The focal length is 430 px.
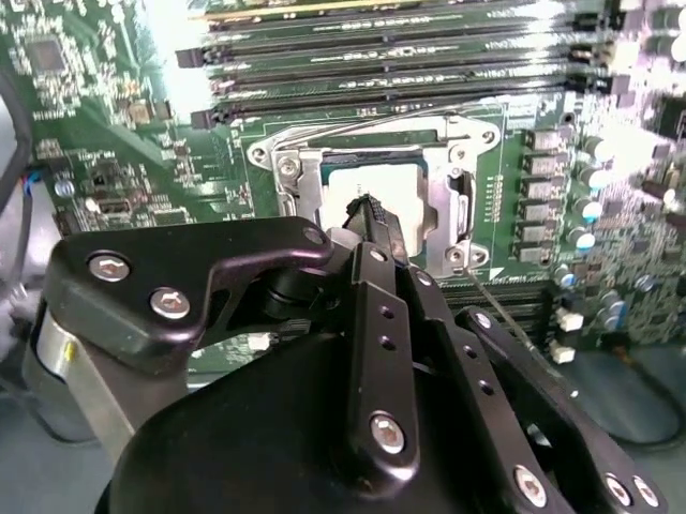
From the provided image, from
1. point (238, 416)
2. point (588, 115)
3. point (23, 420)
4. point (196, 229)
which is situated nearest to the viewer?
point (238, 416)

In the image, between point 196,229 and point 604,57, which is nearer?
point 196,229

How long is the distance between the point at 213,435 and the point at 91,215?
0.17 m

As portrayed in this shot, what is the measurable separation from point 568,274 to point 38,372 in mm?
201

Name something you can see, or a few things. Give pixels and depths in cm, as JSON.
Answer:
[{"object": "silver-framed socket", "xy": [286, 171], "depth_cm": 17.5}, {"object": "cpu", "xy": [407, 180], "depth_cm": 17.5}]

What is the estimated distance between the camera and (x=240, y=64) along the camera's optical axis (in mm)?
157

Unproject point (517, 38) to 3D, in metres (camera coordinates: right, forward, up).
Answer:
(0.064, 0.154, 0.079)

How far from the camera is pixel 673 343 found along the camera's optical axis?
0.23 m

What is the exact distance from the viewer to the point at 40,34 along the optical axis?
0.514 feet

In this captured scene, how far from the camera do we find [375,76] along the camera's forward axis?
6.32 inches

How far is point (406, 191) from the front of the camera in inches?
6.97

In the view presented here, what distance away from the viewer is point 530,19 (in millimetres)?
151

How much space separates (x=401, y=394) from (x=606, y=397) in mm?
180

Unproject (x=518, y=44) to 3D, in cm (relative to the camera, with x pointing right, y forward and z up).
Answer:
(6.5, 15.5, 7.7)

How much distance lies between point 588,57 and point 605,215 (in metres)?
0.07

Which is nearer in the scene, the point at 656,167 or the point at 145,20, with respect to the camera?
the point at 145,20

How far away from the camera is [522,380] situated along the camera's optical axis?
107 millimetres

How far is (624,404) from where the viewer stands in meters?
0.20
